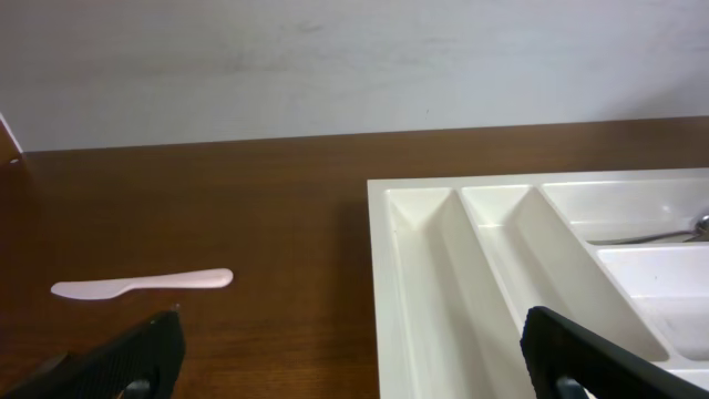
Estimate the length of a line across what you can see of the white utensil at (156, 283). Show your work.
Real span: about 17.0 cm
Edges: (53, 293), (231, 277)
Span in the image = sqrt((231 - 53)^2 + (293 - 277)^2) = 179 px
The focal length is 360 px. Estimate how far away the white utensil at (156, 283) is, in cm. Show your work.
Distance = focal length * real span / span in the image = 360 * 17.0 / 179 = 34.2 cm
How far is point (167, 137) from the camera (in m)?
0.607
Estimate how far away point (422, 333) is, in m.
0.295
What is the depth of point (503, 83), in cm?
58.5
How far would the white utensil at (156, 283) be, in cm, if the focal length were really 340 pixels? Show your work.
Distance = focal length * real span / span in the image = 340 * 17.0 / 179 = 32.3 cm
